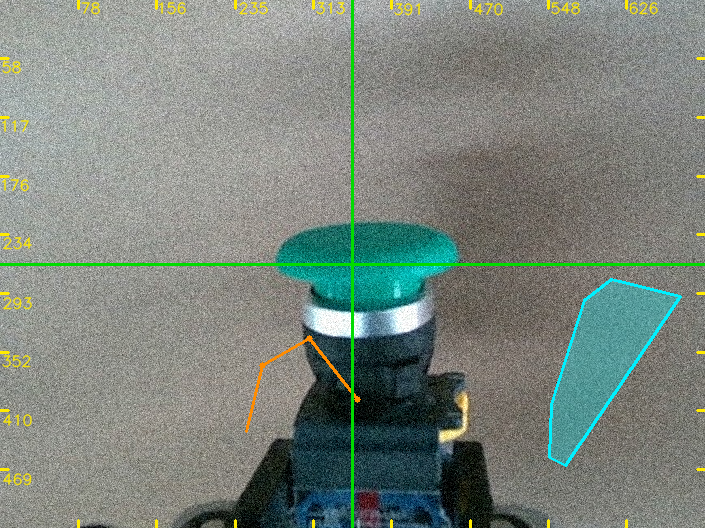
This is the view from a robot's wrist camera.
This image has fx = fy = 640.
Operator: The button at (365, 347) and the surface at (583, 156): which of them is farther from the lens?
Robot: The surface at (583, 156)
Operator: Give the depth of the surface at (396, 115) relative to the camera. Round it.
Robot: Approx. 25cm
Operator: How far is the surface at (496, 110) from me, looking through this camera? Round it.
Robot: Approx. 24cm
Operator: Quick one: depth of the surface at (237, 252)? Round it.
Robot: Approx. 29cm
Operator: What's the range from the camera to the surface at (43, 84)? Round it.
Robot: Approx. 27cm
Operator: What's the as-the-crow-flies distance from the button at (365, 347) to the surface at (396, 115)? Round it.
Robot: Approx. 14cm
